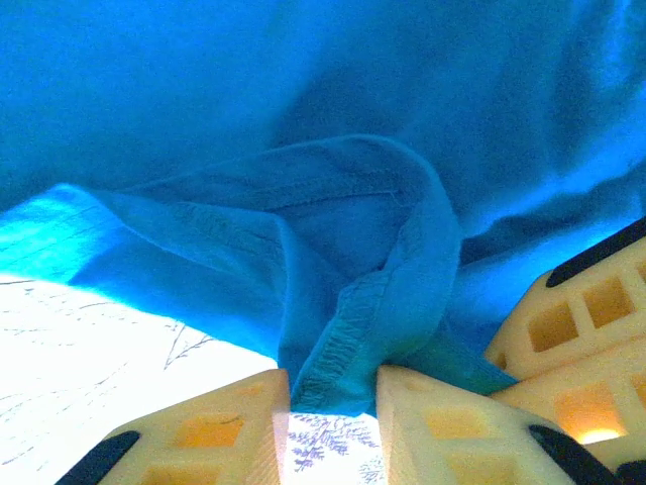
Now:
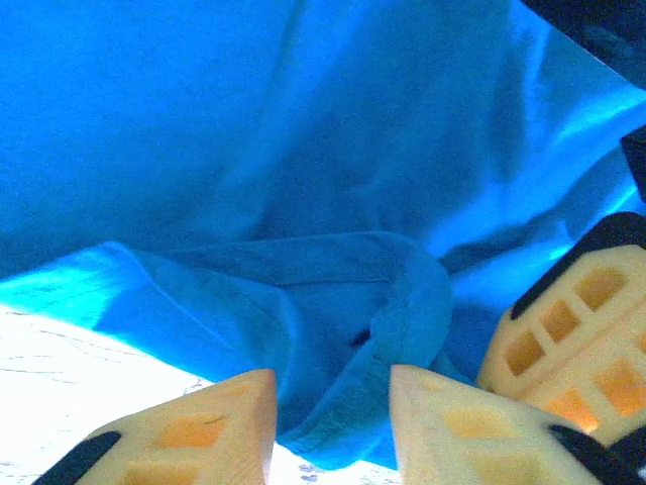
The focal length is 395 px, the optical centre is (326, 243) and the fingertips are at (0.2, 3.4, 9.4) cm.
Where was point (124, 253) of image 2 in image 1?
[82, 196]
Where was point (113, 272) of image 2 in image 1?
[75, 219]
